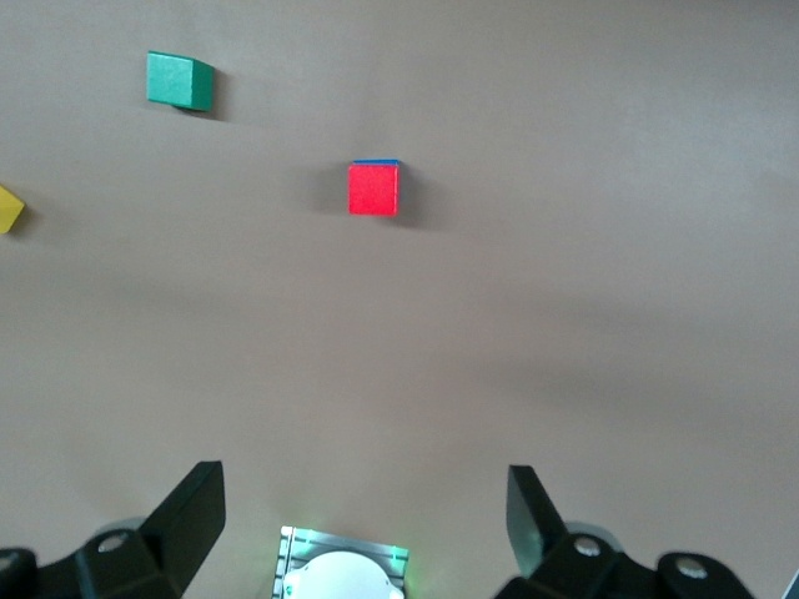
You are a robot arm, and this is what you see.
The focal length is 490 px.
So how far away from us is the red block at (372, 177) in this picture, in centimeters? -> 49.0 cm
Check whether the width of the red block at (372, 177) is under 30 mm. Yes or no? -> No
